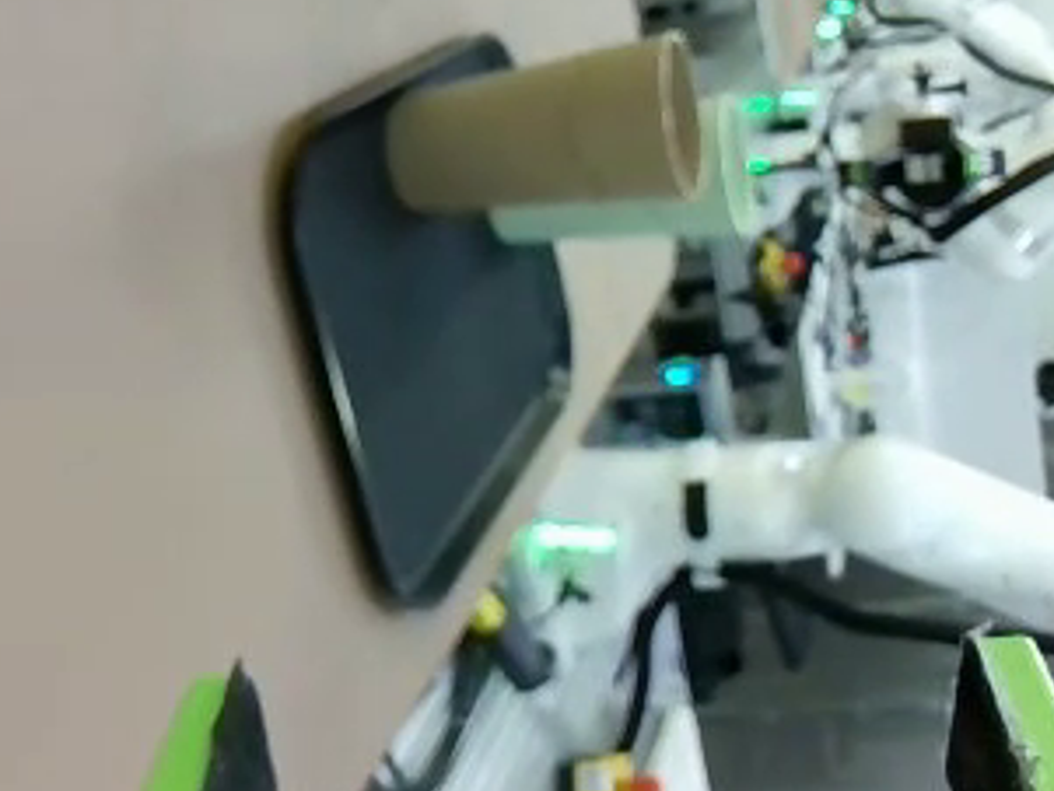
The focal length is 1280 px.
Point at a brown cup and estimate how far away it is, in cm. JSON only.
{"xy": [586, 127], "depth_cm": 63.4}
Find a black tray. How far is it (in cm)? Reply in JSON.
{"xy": [439, 337], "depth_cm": 72.7}
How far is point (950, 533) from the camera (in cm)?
104.1
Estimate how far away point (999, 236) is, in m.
1.206
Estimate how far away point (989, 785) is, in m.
0.112
